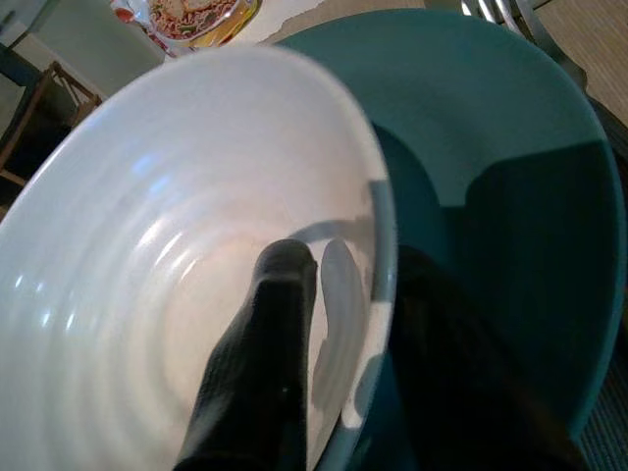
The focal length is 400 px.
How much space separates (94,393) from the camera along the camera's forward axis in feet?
0.494

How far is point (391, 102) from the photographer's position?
155 mm

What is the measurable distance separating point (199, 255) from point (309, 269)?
0.296 ft

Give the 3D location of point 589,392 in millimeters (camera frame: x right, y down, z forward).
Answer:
(56, 33, 81)

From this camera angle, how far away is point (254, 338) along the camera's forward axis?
0.065 metres

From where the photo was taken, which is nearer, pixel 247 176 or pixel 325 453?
pixel 325 453

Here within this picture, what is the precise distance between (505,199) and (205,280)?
11.3 centimetres

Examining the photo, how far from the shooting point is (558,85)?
11.3cm

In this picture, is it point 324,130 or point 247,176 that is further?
point 247,176

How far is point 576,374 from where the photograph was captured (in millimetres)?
83

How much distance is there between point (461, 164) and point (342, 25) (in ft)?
0.303

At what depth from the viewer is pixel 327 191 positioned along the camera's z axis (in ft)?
0.388

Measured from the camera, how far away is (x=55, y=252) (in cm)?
16.3

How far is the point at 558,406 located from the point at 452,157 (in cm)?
7.7

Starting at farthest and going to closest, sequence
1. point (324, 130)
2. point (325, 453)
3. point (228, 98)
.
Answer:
1. point (228, 98)
2. point (324, 130)
3. point (325, 453)

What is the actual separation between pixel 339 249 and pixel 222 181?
0.066m

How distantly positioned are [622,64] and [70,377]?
22.5 cm

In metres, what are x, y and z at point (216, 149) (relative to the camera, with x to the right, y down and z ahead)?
(-0.037, -0.032, 0.153)

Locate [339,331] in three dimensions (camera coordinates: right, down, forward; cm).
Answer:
(0.7, 2.6, 10.5)

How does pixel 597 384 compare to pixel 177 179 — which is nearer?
pixel 597 384

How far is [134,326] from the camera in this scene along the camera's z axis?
164 millimetres

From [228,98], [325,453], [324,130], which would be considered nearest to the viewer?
[325,453]

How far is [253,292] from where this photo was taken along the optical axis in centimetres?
7.9
